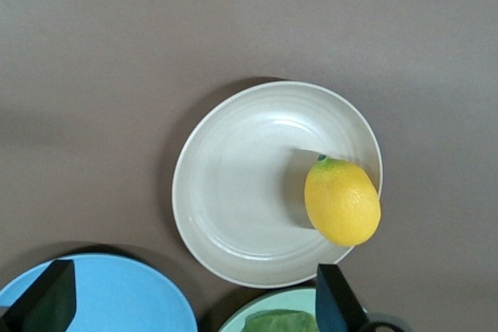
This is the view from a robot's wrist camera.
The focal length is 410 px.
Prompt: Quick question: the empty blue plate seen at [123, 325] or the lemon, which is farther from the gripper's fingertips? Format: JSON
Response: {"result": "empty blue plate"}

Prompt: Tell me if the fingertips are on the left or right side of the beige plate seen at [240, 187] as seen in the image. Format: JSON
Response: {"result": "left"}

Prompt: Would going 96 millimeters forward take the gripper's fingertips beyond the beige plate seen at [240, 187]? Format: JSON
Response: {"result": false}

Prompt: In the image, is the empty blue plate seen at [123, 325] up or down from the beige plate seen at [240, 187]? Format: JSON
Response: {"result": "down"}

